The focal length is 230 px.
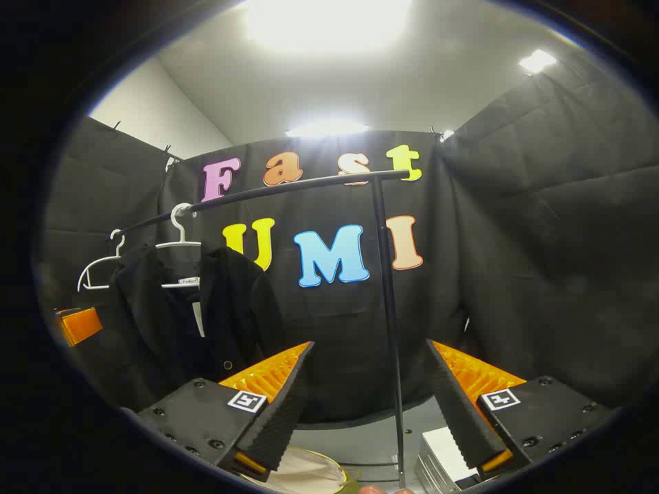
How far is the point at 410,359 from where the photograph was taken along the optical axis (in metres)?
0.99

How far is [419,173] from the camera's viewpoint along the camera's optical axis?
107.8 centimetres

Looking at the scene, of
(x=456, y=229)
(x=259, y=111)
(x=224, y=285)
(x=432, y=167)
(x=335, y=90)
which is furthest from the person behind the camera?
(x=259, y=111)

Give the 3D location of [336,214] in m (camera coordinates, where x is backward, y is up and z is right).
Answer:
(-1.086, 0.185, 0.033)

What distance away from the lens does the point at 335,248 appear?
1.06 m

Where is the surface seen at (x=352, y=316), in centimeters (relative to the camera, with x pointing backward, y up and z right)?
(-100.4, -38.1, 10.2)

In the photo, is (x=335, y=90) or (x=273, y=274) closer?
(x=273, y=274)

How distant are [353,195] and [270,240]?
0.50 m

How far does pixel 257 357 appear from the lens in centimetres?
43.5

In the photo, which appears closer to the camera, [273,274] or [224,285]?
[224,285]

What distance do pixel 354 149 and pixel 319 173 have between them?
10.58 inches

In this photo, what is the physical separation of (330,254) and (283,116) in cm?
251.6

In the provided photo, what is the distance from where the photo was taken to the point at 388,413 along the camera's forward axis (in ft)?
3.19

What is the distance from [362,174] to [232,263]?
0.35m

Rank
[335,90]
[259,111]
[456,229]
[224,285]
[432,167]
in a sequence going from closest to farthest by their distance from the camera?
[224,285]
[456,229]
[432,167]
[335,90]
[259,111]

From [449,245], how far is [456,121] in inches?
100.94

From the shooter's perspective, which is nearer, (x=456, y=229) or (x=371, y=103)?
(x=456, y=229)

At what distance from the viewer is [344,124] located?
8.486 feet

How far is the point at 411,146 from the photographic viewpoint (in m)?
1.13

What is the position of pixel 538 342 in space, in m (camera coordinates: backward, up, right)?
(-0.392, -0.360, 0.654)

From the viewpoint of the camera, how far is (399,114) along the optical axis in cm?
227.0

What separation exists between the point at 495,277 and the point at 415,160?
0.85 metres

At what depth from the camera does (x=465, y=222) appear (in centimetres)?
86.1
